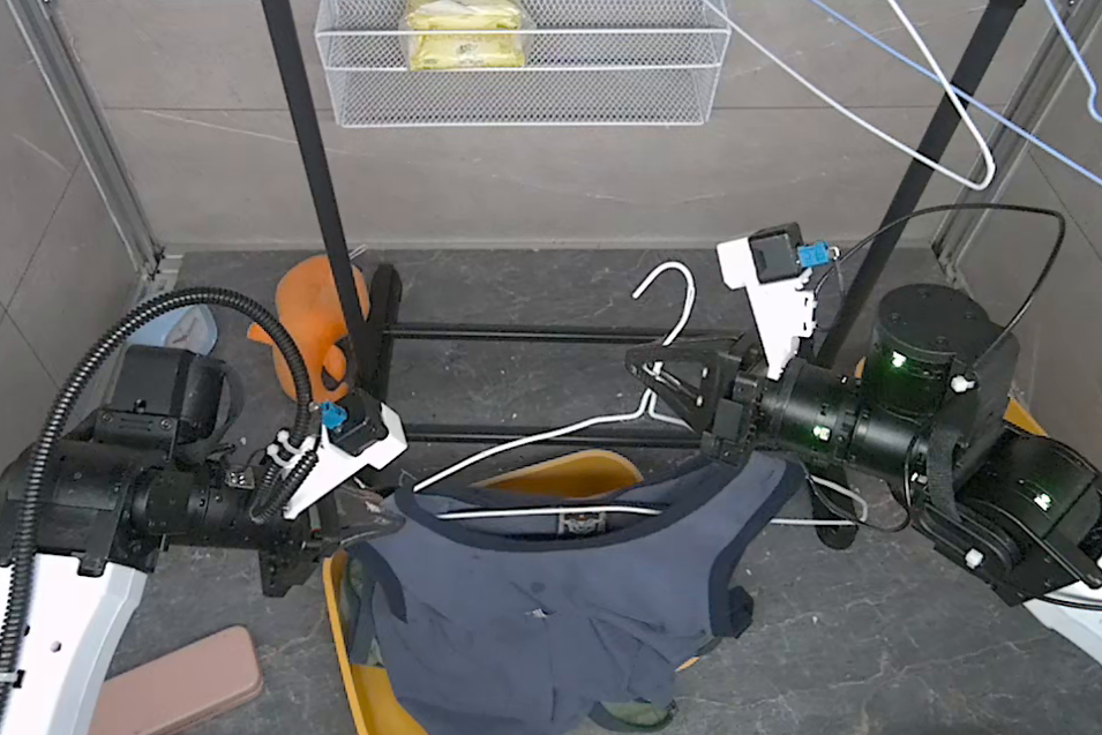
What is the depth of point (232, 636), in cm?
85.2
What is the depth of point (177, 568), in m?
0.93
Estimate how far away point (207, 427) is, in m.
0.54
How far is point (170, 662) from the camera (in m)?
0.85
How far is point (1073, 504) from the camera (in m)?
0.45
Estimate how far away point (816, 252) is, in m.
0.51
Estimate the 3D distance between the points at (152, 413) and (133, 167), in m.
0.78
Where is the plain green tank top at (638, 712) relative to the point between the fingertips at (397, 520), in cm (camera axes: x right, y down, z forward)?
20.3, 20.4, 12.4
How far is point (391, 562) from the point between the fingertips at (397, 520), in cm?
4.4
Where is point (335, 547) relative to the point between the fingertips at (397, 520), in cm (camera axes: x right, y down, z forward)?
-3.0, -0.3, -8.8
